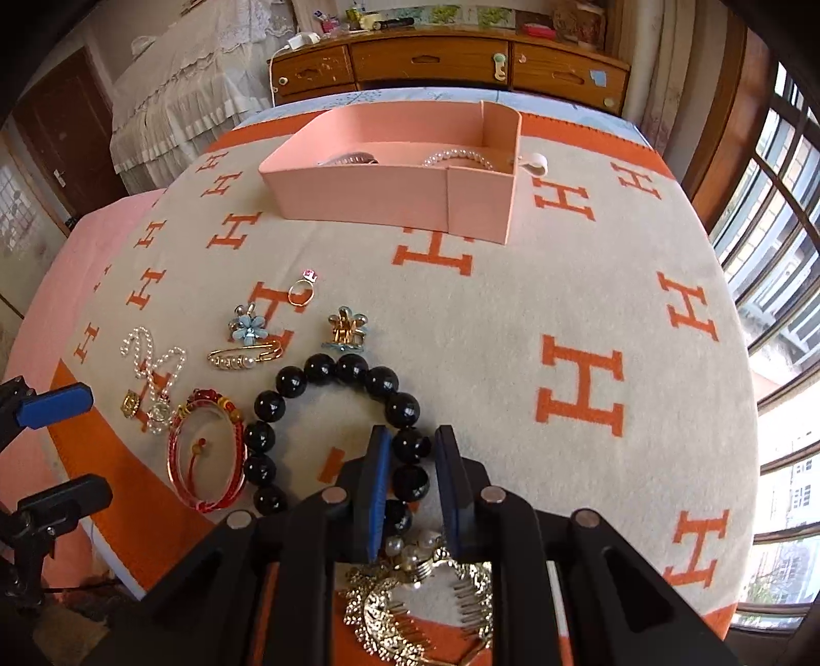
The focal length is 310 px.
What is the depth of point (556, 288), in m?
0.159
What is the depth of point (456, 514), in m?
0.074
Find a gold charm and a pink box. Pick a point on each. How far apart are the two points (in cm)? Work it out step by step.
Gold charm: pixel (348, 327), depth ≈ 14.6 cm
Pink box: pixel (454, 197), depth ≈ 15.8 cm
Offset across the image ≈ 9.1 cm
Depth offset = 15.8 − 14.6 = 1.2 cm
Straight-line distance = √(offset across the image² + depth offset²) = √(9.1² + 1.2²) = 9.2 cm
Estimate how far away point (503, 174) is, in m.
0.134
